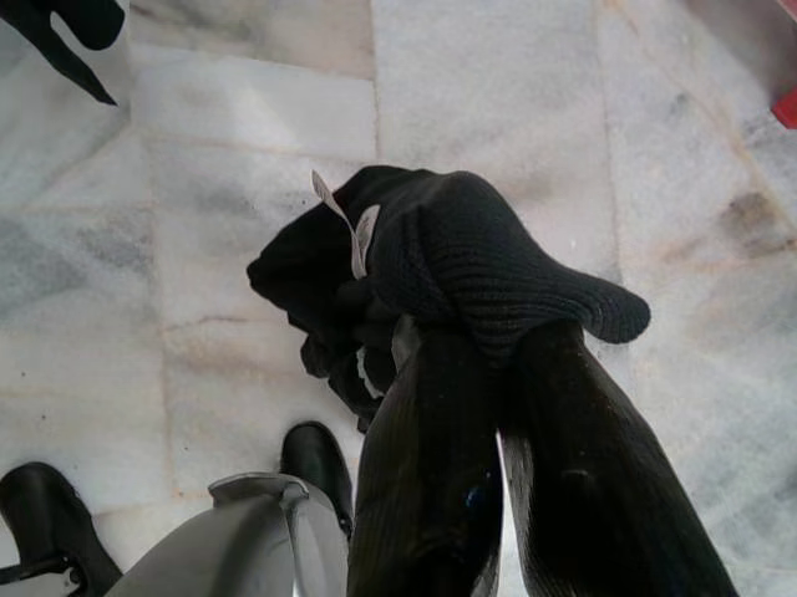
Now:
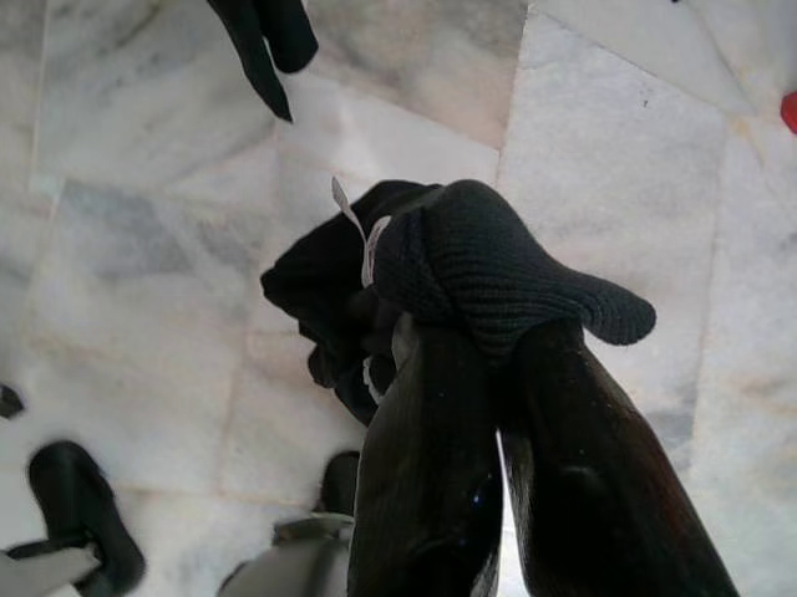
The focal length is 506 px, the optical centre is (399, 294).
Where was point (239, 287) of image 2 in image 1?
[141, 288]
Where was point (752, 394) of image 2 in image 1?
[672, 260]
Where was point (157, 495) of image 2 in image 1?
[116, 514]
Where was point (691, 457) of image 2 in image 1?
hidden
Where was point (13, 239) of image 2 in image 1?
out of view
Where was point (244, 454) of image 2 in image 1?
[193, 449]
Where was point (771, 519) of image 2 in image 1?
[711, 370]
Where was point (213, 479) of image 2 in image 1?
[169, 482]
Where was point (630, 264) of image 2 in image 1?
[530, 163]
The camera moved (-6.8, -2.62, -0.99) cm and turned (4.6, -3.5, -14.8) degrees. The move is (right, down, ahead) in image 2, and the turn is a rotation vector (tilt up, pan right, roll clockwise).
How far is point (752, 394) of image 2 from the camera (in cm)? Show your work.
Match in image 1: (672, 260)
Lens distortion: small
Corrected for the turn = (672, 260) rotated by (-4.6, 3.5, 14.8) degrees = (708, 377)
Parallax in x = 708 - 752 = -44 px
Pixels from centre = 708 - 399 = 309 px
Depth = (focal length × move right - pixels from centre × move ahead) / parallax = (506 × (-6.8) - 309 × (-0.99)) / (-44) = (-3440.8 - (-305.91)) / (-44) = -3134.89 / (-44) = 71.2 cm
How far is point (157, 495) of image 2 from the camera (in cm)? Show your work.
Match in image 1: (116, 514)
Lens distortion: small
Corrected for the turn = (116, 514) rotated by (-4.6, 3.5, 14.8) degrees = (96, 478)
Parallax in x = 96 - 157 = -61 px
Pixels from centre = 96 - 399 = -303 px
Depth = (focal length × move right - pixels from centre × move ahead) / parallax = (506 × (-6.8) - (-303) × (-0.99)) / (-61) = (-3440.8 - 299.97) / (-61) = -3740.77 / (-61) = 61.3 cm
